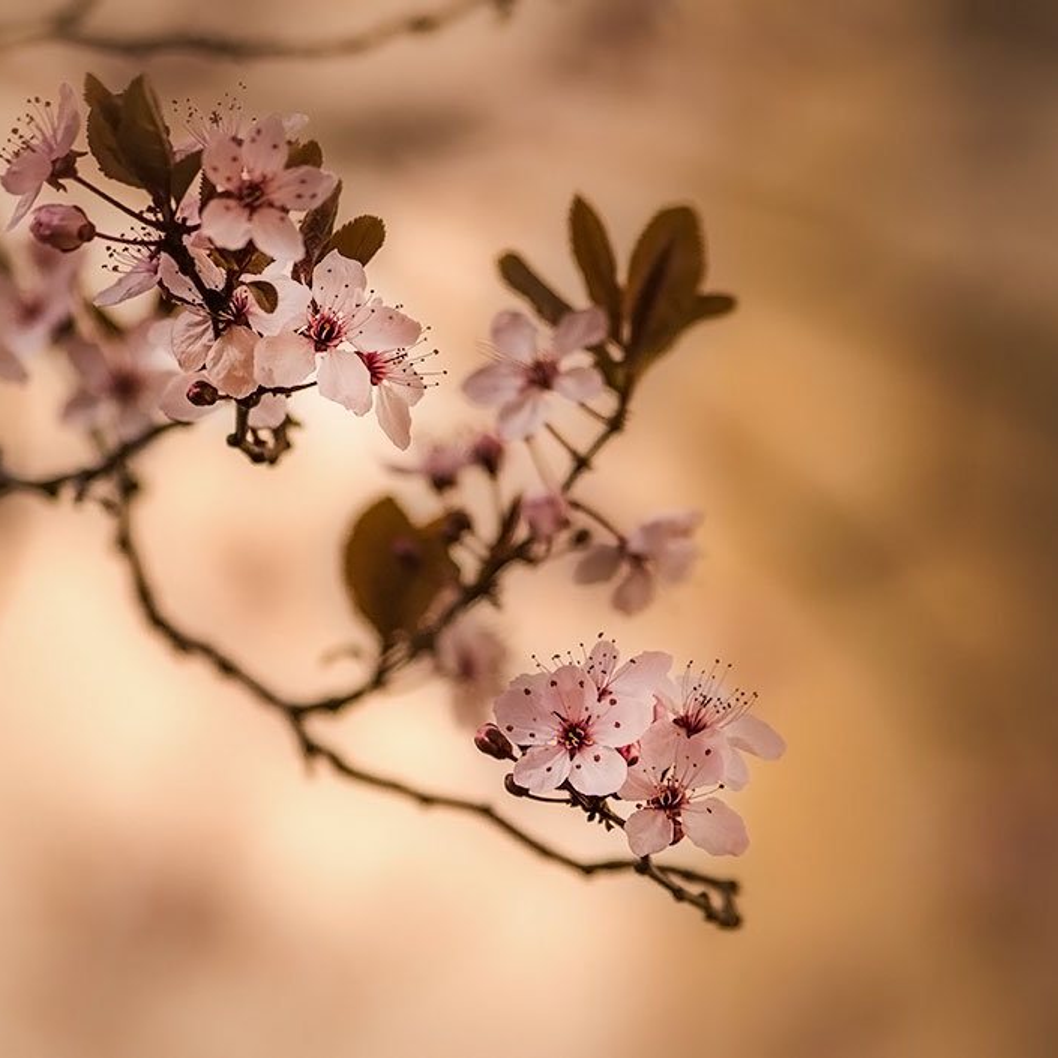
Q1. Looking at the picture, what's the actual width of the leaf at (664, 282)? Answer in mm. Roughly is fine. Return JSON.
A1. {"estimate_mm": 10}

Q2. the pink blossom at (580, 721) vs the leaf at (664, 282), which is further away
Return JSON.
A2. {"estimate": "leaf"}

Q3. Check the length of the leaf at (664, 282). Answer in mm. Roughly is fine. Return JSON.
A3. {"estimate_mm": 24}

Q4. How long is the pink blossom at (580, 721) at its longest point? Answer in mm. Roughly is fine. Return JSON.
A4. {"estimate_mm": 23}

